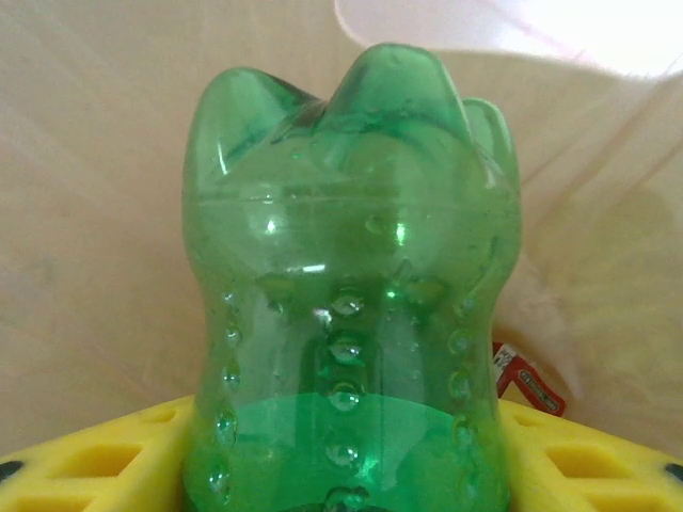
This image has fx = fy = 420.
The Euclidean distance from the gripper fingertips to the green bottle at (347, 299) is four centimetres.
